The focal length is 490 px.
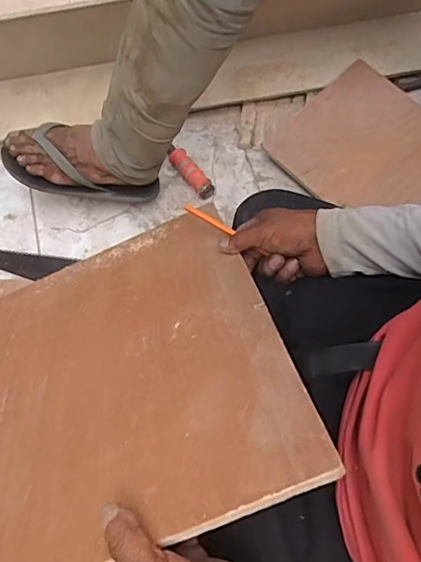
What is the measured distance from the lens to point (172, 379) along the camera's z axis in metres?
0.457

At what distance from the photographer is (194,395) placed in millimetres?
431

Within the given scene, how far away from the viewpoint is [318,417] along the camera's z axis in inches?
14.69

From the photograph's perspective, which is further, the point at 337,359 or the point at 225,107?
the point at 225,107

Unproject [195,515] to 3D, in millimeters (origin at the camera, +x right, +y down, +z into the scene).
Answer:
(-11, 162, 344)

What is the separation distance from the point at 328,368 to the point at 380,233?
160 mm

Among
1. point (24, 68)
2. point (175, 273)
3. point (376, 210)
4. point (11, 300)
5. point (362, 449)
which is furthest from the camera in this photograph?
point (24, 68)

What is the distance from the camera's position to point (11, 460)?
1.479 feet

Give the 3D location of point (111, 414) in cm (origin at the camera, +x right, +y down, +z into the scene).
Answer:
(-9.1, 12.2, 45.1)

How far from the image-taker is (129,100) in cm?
59.7

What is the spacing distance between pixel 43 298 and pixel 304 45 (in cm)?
64.1

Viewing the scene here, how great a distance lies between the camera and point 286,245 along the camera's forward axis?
53.6 centimetres

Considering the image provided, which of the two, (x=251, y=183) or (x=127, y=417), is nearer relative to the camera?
(x=127, y=417)

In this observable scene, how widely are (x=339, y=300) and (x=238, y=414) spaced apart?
18.8cm

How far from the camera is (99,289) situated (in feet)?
2.069

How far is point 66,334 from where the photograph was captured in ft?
1.891

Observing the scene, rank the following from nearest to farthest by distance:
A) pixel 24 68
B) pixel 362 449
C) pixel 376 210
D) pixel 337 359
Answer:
pixel 362 449
pixel 337 359
pixel 376 210
pixel 24 68

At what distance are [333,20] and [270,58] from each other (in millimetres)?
152

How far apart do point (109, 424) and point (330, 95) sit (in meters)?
0.697

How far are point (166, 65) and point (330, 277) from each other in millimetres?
297

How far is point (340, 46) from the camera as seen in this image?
89.9 centimetres

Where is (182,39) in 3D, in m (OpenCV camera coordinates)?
(-0.031, -0.255, 0.517)

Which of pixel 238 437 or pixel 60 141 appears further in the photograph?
pixel 60 141
